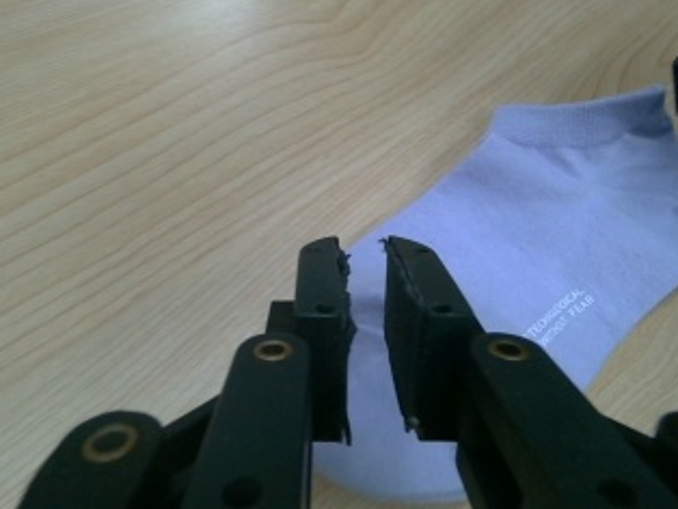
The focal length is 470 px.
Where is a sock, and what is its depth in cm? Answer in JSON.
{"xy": [586, 212], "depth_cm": 18.1}
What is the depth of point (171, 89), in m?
0.193
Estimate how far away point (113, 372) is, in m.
0.140
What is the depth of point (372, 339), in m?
0.142
